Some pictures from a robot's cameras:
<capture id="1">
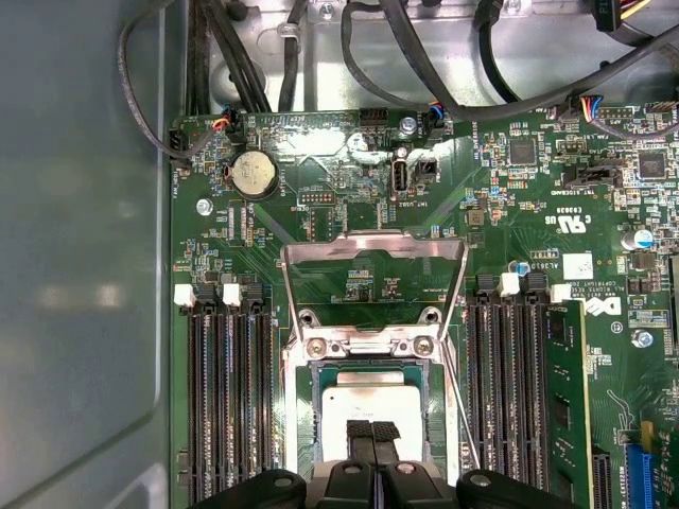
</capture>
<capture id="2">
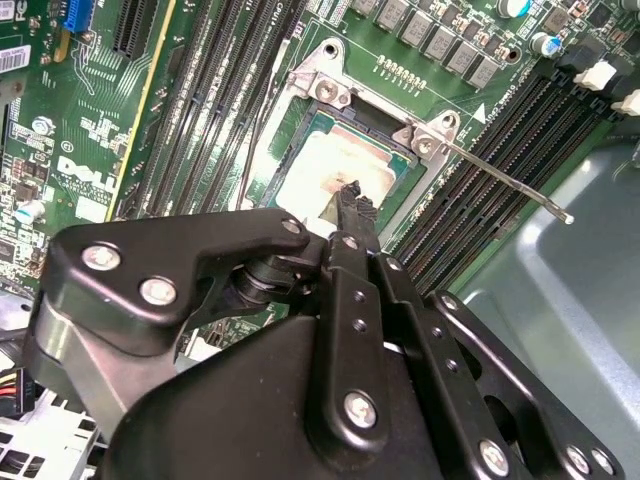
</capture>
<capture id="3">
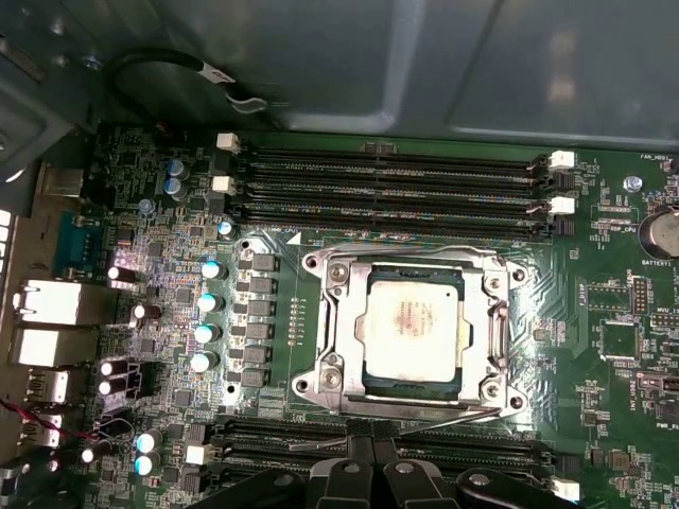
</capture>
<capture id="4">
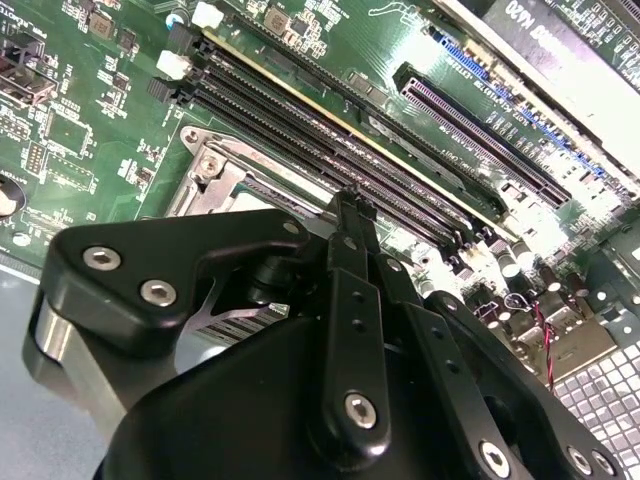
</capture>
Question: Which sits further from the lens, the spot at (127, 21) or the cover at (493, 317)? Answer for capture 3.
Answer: The cover at (493, 317).

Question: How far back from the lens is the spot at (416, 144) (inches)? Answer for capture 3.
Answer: 7.9 in.

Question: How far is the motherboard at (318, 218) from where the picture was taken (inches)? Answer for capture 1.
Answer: 7.6 in.

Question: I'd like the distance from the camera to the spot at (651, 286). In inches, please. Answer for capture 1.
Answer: 7.2 in.

